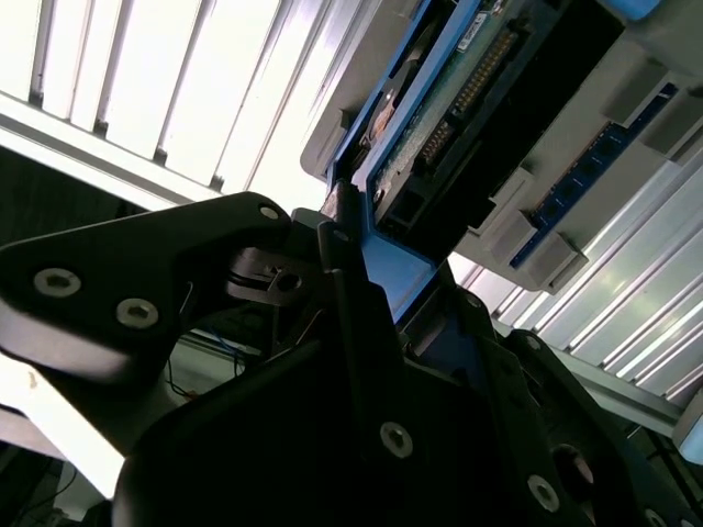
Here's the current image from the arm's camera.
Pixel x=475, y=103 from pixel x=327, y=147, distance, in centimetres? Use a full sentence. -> The straight-line distance between pixel x=475, y=103 and pixel x=327, y=147 is 16 cm.
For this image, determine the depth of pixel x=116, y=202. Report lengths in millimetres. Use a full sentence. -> The distance between the lens and pixel x=116, y=202 is 1209 mm.
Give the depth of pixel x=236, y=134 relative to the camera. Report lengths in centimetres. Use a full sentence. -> Along the camera's viewing axis, pixel x=236, y=134 is 28 cm out.
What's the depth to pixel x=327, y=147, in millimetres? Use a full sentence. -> The estimated depth of pixel x=327, y=147 from the camera is 268 mm.
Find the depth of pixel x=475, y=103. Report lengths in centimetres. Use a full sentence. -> Along the camera's viewing axis, pixel x=475, y=103 is 12 cm out.
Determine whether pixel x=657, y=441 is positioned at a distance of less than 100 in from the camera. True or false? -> true
